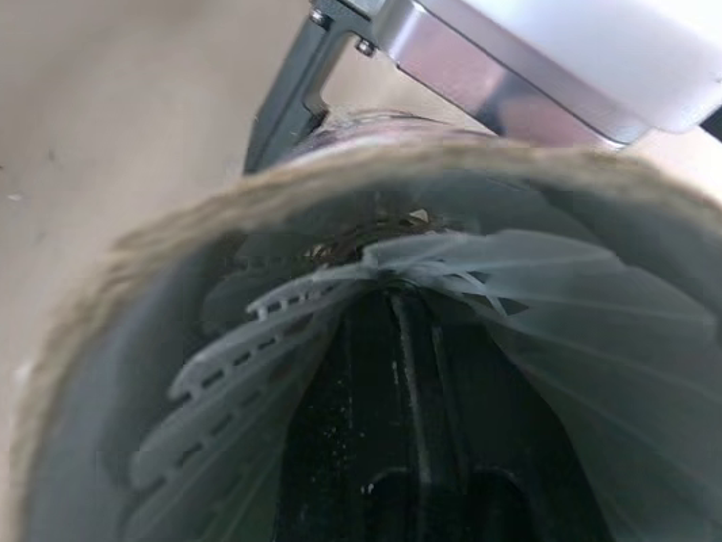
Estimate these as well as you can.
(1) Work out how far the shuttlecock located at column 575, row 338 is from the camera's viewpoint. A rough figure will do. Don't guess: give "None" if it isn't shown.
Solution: about 0.07 m
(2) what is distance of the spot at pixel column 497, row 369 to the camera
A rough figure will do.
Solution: about 0.07 m
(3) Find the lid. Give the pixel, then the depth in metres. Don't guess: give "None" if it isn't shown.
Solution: None
